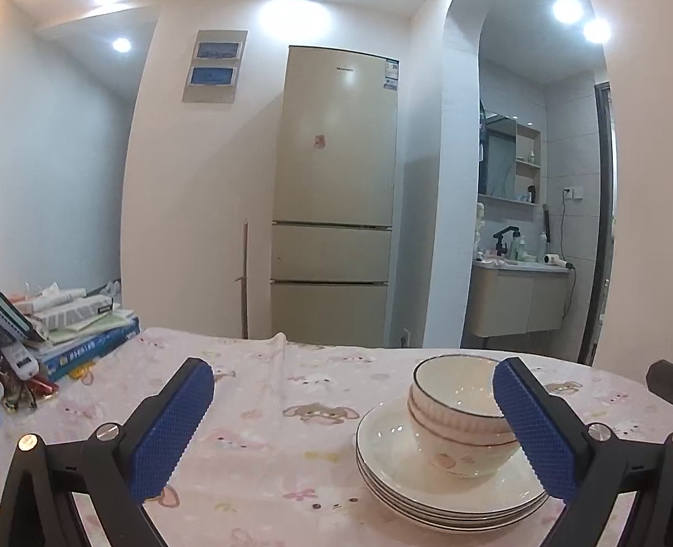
Could you check which is nearer to the camera, the spot at pixel (552, 322) or the spot at pixel (302, 268)? Answer in a sentence. In this photo, of the spot at pixel (552, 322) and the spot at pixel (302, 268), the one closer to the camera is the spot at pixel (302, 268).
Tell me how far into the scene the spot at pixel (473, 196) sits, measured from the camera. Answer in m. No need to be exact. Answer in a sentence. The spot at pixel (473, 196) is at a depth of 1.6 m.
Along the viewing direction, how far away is the spot at pixel (280, 201), in m? No need to be exact. Answer in a sentence. Measured from the camera, the spot at pixel (280, 201) is 1.4 m away.
Say which is nearer to the lens: the spot at pixel (180, 204) or the spot at pixel (267, 439). Answer in a sentence. Between the spot at pixel (180, 204) and the spot at pixel (267, 439), the one closer to the camera is the spot at pixel (267, 439).
Along the viewing direction, how far away is the spot at pixel (414, 44), in m? No need to be exact. Answer in a sentence. The photo places the spot at pixel (414, 44) at a depth of 1.8 m.
how far is it the spot at pixel (267, 439) to the spot at pixel (552, 322)
Answer in m. No need to be exact. Answer in a sentence. The straight-line distance between the spot at pixel (267, 439) and the spot at pixel (552, 322) is 2.1 m.
how far away is the spot at pixel (302, 268) from the spot at pixel (473, 196)
Answer in m. No need to be exact. Answer in a sentence. The 3D distance between the spot at pixel (473, 196) and the spot at pixel (302, 268) comes to 0.9 m.
